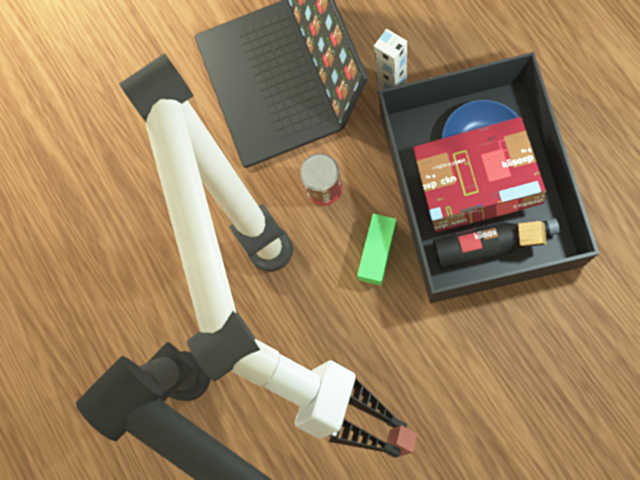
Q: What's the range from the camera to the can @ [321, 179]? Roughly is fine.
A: 147 cm
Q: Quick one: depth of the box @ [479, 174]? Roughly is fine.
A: 143 cm
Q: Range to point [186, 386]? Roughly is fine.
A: 145 cm
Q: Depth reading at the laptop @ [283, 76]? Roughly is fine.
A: 163 cm
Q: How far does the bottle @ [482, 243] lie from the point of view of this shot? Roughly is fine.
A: 146 cm
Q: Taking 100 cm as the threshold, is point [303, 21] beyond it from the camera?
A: Yes
